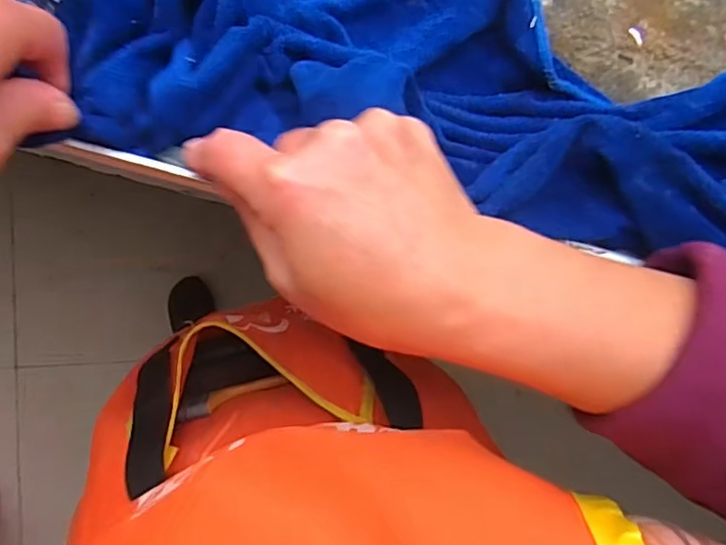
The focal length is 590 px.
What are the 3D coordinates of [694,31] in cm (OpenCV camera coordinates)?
(17.9, -13.2, 32.7)

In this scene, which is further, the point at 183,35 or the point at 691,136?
the point at 691,136

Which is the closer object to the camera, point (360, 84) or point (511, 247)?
point (511, 247)

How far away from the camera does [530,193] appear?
0.959ft

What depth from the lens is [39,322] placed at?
1.178m

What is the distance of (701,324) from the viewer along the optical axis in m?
0.211

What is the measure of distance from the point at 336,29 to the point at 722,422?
22.2cm

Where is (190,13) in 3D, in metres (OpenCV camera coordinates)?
(-0.080, -0.119, 0.255)

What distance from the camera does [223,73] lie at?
0.816 ft

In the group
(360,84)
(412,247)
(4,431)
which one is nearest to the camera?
(412,247)

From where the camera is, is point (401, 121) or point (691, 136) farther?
point (691, 136)

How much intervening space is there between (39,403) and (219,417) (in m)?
0.961

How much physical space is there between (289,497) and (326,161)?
0.416 feet

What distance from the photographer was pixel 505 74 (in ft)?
1.009

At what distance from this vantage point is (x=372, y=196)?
19.6 centimetres

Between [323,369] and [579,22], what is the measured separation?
27.6cm

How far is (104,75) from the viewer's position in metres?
0.240

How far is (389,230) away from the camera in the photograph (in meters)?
0.197

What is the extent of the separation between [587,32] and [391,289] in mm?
207

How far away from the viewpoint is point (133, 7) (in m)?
0.242

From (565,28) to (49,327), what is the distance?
118.5 cm

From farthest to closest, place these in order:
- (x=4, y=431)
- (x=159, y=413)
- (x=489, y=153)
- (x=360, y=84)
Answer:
(x=4, y=431), (x=159, y=413), (x=489, y=153), (x=360, y=84)

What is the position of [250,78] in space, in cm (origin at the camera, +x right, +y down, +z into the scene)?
(-5.3, -9.0, 26.2)
